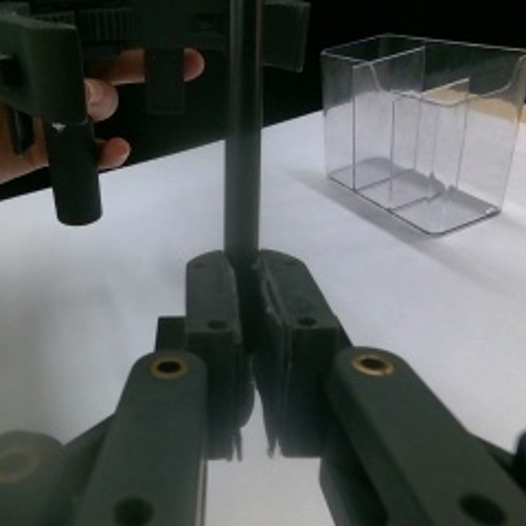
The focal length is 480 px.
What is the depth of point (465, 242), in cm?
29.1
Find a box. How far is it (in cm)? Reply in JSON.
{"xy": [446, 108], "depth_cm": 26.0}
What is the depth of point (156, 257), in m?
0.341
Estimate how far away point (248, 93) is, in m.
0.080
